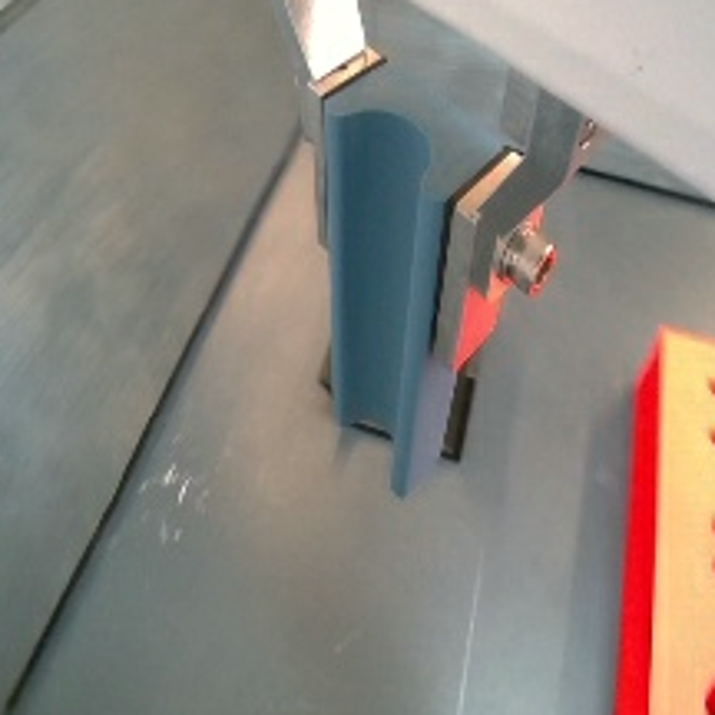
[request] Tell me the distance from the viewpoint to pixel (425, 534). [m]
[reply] 0.345 meters
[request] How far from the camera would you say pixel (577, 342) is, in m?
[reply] 0.420 meters
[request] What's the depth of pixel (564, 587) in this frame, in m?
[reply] 0.325 meters
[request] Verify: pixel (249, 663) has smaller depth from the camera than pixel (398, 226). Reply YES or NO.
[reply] NO
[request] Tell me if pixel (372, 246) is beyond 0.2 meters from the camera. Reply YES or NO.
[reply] NO
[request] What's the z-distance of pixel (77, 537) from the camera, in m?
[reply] 0.334 meters
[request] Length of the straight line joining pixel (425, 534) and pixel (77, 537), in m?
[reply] 0.227 meters
